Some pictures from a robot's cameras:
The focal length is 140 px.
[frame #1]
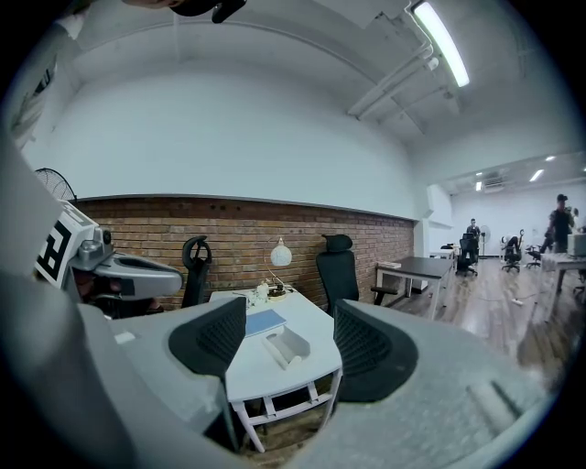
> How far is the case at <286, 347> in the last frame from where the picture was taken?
0.411 m
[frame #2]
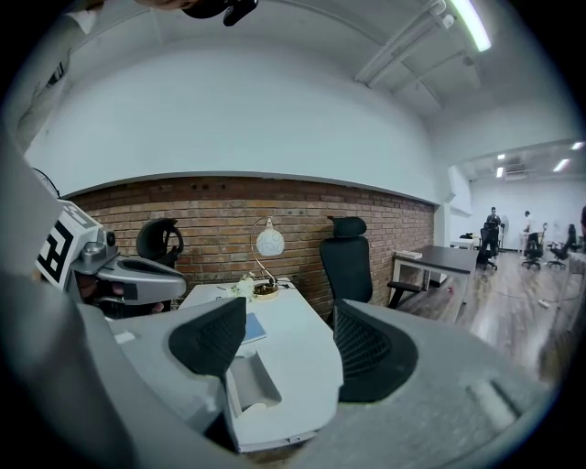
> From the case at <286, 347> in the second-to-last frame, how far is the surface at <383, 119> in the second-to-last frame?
3.044 m
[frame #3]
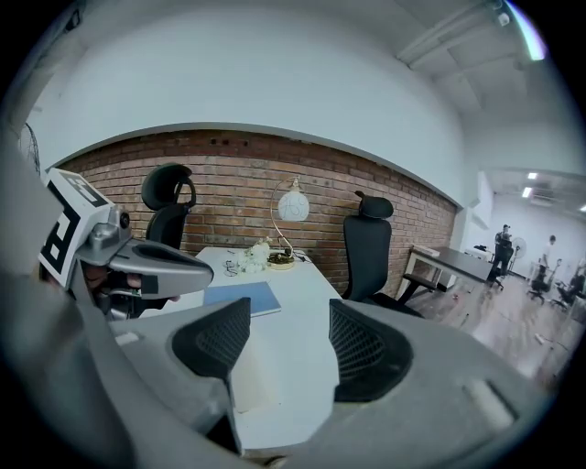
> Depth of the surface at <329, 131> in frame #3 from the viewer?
0.664 m
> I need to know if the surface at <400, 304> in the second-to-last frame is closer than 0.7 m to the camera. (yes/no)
no
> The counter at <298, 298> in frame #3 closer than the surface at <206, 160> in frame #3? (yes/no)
yes
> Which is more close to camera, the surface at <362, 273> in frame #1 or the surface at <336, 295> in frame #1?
the surface at <336, 295> in frame #1
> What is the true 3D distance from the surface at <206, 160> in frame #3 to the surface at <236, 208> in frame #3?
0.341 m
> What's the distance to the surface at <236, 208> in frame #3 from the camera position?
0.787 m
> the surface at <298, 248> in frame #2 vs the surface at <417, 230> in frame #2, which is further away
the surface at <417, 230> in frame #2
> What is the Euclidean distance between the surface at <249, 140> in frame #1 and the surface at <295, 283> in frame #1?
1.242 m
